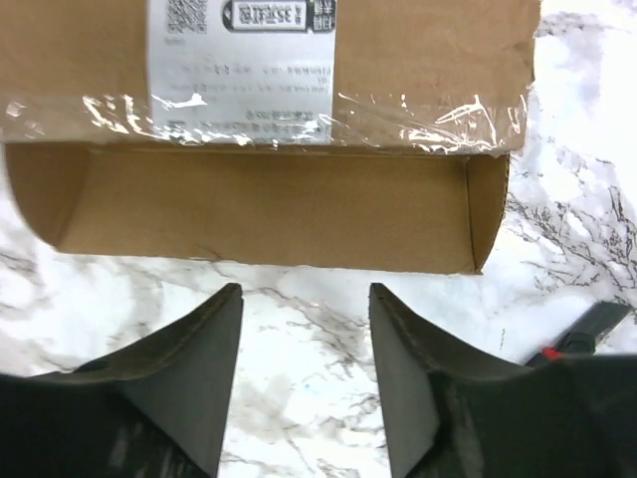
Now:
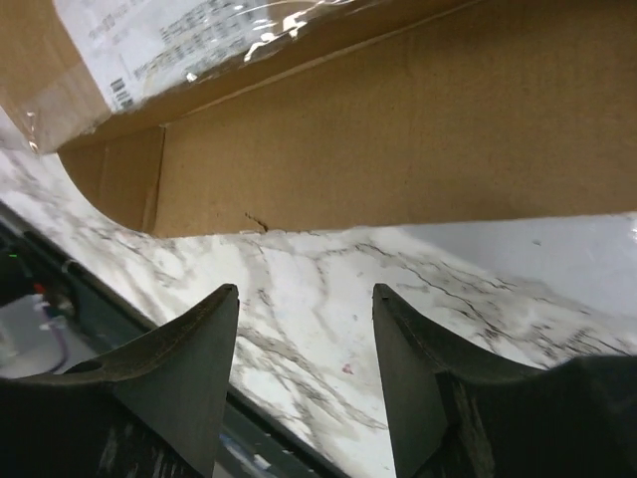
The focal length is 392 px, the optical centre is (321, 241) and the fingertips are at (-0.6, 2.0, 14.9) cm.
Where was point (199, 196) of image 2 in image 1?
[139, 222]
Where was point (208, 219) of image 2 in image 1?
[150, 243]
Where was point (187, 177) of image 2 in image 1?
[123, 204]
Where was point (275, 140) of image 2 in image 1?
[233, 195]
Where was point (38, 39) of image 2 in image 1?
[99, 62]
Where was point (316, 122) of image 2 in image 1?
[273, 191]
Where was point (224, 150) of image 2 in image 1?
[179, 190]
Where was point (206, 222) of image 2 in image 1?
[147, 245]
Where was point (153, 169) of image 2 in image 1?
[74, 187]
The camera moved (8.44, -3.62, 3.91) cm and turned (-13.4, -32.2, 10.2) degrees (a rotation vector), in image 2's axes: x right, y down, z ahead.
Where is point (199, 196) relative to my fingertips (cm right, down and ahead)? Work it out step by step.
Same point in image 1: (139, 222)
Lens distortion: small
With the camera's turn undone = (139, 222) rotated by (13.4, 32.2, -10.2) degrees = (361, 143)
Parallax in x = 361 - 199 = 162 px
Pixels from centre = 361 - 321 = 40 px
Depth = (focal length * move right - pixels from centre * move ahead) / parallax = (392 * 8.44 - 40 * 3.91) / 162 = (3308.48 - 156.4) / 162 = 3152.08 / 162 = 19.5 cm
Right of the camera = (x - centre x) * depth / focal length = (199 - 321) * 19.5 / 392 = -6.1 cm
Down from the camera = (y - centre y) * depth / focal length = (196 - 241) * 19.5 / 392 = -2.2 cm
From the fingertips = (right, down, depth) - fingertips = (-6.1, -2.2, 19.5) - (-0.6, 2.0, 14.9) = (-5.5, -4.2, 4.6) cm
Would closing now pinch that exact spot? no
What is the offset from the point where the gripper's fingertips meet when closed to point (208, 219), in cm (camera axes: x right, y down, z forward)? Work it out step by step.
Same point in image 1: (150, 243)
Lens distortion: small
With the camera's turn undone = (150, 243) rotated by (13.4, 32.2, -10.2) degrees = (374, 161)
Parallax in x = 374 - 208 = 166 px
Pixels from centre = 374 - 321 = 53 px
Depth = (focal length * move right - pixels from centre * move ahead) / parallax = (392 * 8.44 - 53 * 3.91) / 166 = (3308.48 - 207.23) / 166 = 3101.25 / 166 = 18.7 cm
Right of the camera = (x - centre x) * depth / focal length = (208 - 321) * 18.7 / 392 = -5.4 cm
Down from the camera = (y - centre y) * depth / focal length = (219 - 241) * 18.7 / 392 = -1.0 cm
From the fingertips = (right, down, depth) - fingertips = (-5.4, -1.0, 18.7) - (-0.6, 2.0, 14.9) = (-4.8, -3.0, 3.8) cm
Would closing now pinch that exact spot? no
